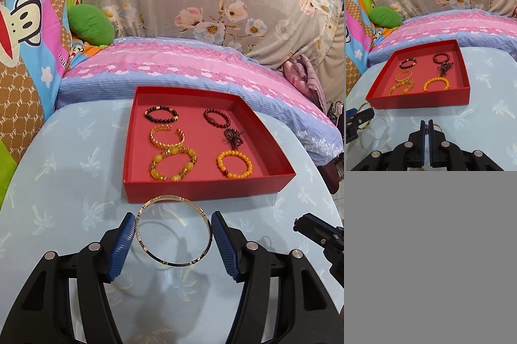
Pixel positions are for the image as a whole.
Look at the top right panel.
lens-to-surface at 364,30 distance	55.1 cm.
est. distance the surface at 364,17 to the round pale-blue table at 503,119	99.4 cm.
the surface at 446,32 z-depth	46.5 cm.
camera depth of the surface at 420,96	20.0 cm.
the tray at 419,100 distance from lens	21.0 cm.
